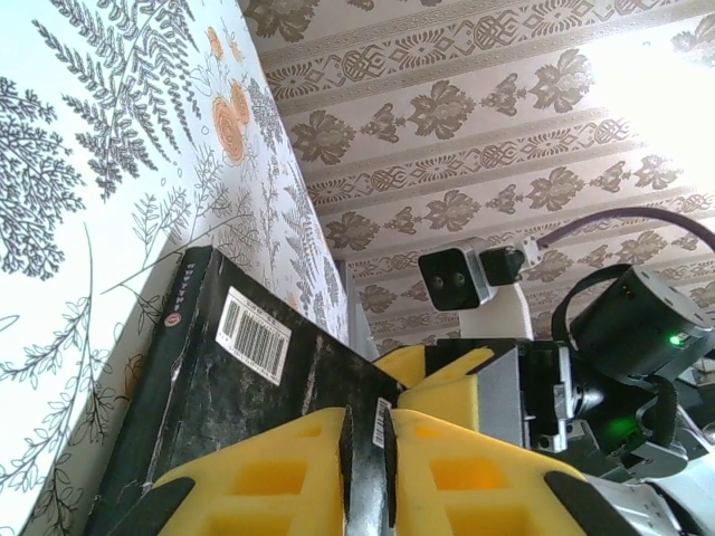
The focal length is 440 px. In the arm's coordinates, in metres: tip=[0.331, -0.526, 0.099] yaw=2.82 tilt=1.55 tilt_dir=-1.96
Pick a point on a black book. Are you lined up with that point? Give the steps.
Black book: pixel (223, 385)
Where the gripper would land if lowered straight down: (48, 487)
Error right in the image ~ 0.025 m
Error up in the image ~ 0.052 m
Image right, in the arm's axes = (cos(yaw), sin(yaw)) = (cos(2.82), sin(2.82)) = (-0.949, 0.316)
Image up, in the arm's axes = (-sin(yaw), cos(yaw)) = (-0.316, -0.949)
Move = error right * image right + error up * image up = 0.025 * (-0.949, 0.316) + 0.052 * (-0.316, -0.949) = (-0.040, -0.041) m
Target = tip + move = (0.331, -0.526) + (-0.040, -0.041) = (0.291, -0.567) m
Distance to move = sqrt((-0.040)**2 + (-0.041)**2) = 0.057 m
Lined up (within 0.02 m)? 0.057 >= 0.02, so no
